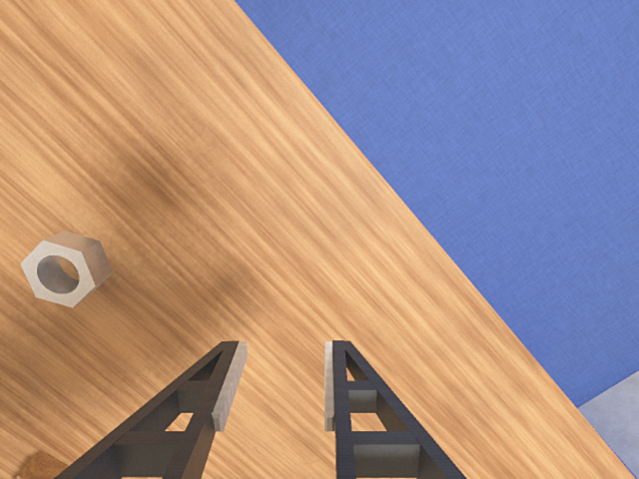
I'm trying to figure out if the nut at <56, 278> or the point at <560, 190> is closer to the camera. Which? Answer: The nut at <56, 278>
I'm trying to figure out if the point at <386, 319> or the point at <251, 26> is closer to the camera. Which? Answer: The point at <251, 26>
I'm trying to figure out if the point at <603, 337> or the point at <159, 319> is closer to the camera. Which? Answer: The point at <159, 319>
I'm trying to figure out if the point at <156, 30> or the point at <592, 238> is closer to the camera. Which? Answer: The point at <156, 30>
What's the straight distance from the nut at <56, 278> over to the point at <592, 238>? Answer: 1.293 m
